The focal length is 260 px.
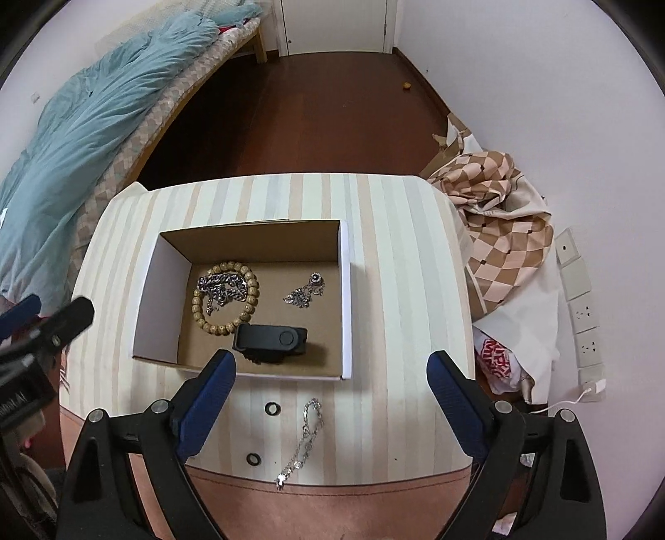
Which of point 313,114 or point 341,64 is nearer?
point 313,114

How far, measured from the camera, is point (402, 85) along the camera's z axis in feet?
3.914

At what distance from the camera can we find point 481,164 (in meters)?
0.510

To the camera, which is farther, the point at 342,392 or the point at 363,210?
the point at 363,210

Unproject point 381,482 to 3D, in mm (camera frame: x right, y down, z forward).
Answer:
(47, 184, 181)

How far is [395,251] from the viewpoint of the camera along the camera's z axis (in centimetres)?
26.5

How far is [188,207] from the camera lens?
300 mm

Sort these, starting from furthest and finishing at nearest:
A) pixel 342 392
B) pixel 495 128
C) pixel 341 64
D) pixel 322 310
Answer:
pixel 341 64
pixel 495 128
pixel 322 310
pixel 342 392

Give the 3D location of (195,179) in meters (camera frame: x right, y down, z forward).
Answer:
(-0.573, -0.439, 0.918)

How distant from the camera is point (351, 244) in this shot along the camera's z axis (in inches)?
10.61

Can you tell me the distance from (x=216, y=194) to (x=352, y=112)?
1.074 m

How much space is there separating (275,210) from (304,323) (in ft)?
0.456

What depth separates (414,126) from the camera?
1.015 meters

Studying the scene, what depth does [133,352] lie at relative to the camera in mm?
161

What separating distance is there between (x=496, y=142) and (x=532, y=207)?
41.3cm

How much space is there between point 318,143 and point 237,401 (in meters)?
1.025

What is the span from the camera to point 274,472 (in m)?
0.187

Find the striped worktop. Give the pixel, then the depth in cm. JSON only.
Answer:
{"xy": [399, 266], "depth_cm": 25.9}

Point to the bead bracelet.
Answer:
(227, 299)
